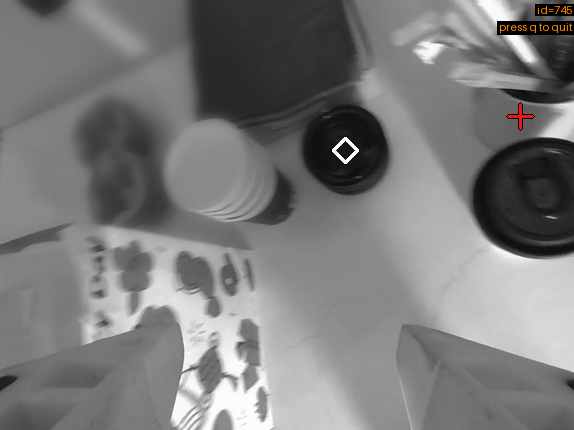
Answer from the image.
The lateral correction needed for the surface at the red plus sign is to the right.
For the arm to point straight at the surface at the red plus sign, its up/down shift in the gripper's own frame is 16 millimetres up.
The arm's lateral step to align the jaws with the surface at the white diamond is 62 millimetres right.
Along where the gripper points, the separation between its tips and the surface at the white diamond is 309 millimetres.
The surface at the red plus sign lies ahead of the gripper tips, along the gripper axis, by 223 millimetres.
